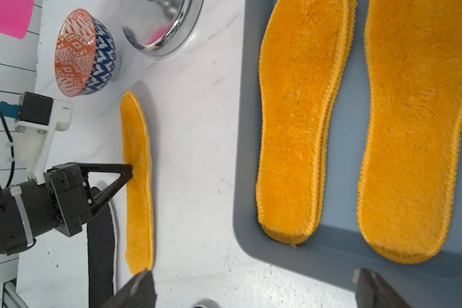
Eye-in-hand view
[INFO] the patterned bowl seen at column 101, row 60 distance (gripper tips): 36.8 centimeters
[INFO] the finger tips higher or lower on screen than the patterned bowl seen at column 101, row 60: lower
